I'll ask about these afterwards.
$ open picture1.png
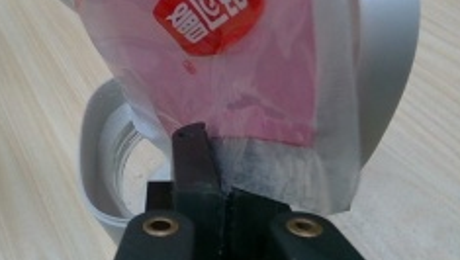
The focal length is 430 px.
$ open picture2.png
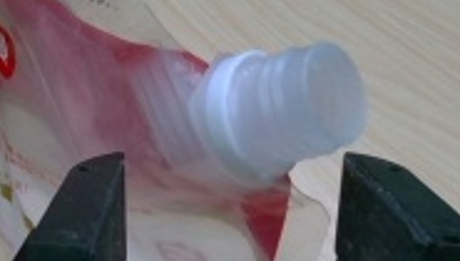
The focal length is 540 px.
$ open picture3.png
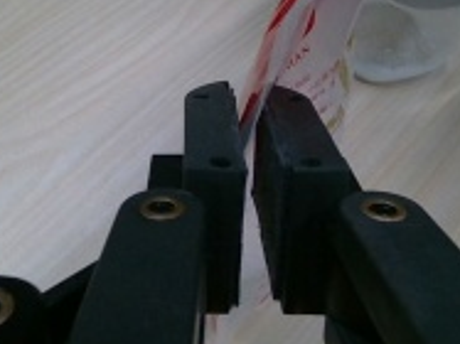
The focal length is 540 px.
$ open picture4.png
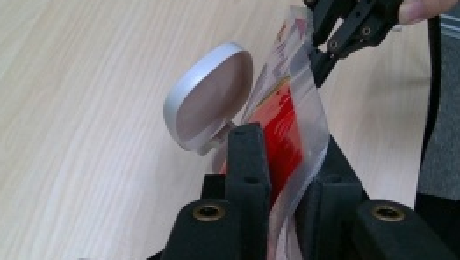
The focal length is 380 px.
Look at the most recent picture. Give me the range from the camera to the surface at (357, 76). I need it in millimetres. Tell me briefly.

Around 442 mm.

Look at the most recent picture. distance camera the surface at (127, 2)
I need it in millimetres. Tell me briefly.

Roughly 496 mm from the viewpoint.

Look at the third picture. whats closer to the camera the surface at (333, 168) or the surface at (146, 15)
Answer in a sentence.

The surface at (333, 168) is the nearer one.

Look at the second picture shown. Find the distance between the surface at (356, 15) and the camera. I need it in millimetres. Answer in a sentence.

It's roughly 429 mm from the lens.

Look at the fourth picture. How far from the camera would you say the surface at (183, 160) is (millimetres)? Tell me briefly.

Looks like 404 mm.

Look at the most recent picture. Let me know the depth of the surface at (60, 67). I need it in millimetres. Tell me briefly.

About 457 mm.

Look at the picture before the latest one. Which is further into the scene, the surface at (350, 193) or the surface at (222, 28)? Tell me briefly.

Probably the surface at (222, 28).

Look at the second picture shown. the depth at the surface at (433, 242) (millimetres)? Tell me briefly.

Depth: 71 mm.

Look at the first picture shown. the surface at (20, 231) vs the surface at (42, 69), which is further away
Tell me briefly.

The surface at (42, 69).

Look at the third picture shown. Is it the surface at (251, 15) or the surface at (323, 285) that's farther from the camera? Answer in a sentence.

The surface at (251, 15) is deeper.

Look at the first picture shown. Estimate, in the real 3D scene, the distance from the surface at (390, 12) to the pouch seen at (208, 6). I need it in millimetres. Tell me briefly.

approx 37 mm

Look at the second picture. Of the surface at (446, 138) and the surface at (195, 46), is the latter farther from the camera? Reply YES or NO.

YES.

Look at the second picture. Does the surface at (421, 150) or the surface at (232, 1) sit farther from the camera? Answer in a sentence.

The surface at (232, 1), it's more distant.

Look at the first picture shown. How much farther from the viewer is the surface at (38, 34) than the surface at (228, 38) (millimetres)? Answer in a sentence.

My estimate is 269 mm.

